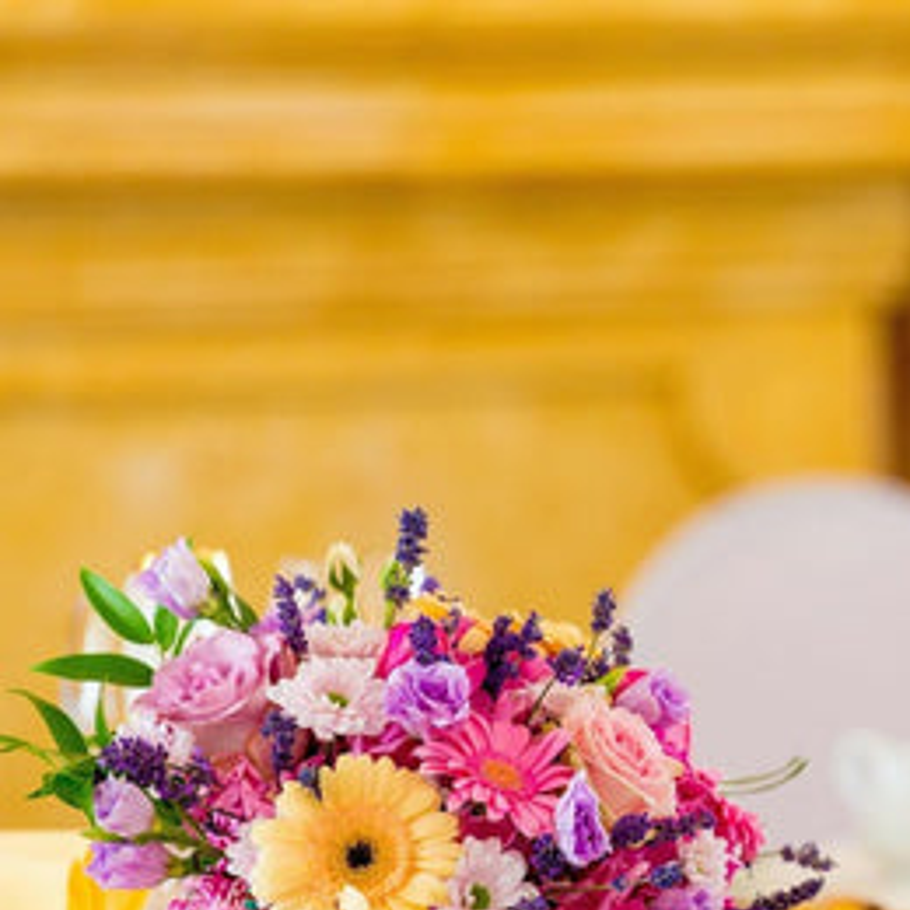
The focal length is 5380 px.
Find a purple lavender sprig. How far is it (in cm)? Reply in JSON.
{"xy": [407, 554], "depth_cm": 205.1}
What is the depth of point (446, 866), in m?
2.011
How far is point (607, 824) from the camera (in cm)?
205.3
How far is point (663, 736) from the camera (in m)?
2.097
